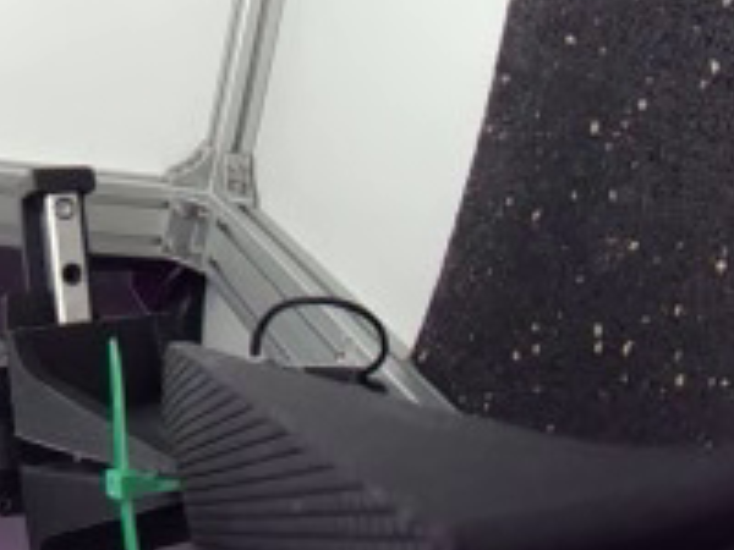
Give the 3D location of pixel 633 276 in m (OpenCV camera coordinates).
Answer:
(0.141, 0.005, 0.423)

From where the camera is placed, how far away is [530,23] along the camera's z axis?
1.592ft

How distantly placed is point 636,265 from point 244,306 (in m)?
0.43

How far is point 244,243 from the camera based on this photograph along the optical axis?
0.77 m

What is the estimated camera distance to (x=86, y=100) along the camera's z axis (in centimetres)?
77.7

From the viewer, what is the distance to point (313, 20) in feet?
2.44

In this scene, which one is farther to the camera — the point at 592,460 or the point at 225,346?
the point at 225,346

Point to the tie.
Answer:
(126,456)

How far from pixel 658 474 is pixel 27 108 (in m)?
0.79

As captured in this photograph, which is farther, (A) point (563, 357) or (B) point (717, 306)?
(A) point (563, 357)

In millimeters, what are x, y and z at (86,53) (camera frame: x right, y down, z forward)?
(-269, -217, 758)

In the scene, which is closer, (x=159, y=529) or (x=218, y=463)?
(x=218, y=463)

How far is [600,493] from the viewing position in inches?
2.62

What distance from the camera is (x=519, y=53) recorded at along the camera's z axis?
0.49m

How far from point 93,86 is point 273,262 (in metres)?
0.26

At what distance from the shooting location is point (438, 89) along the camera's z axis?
58.9cm

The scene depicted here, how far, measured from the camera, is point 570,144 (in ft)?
1.51
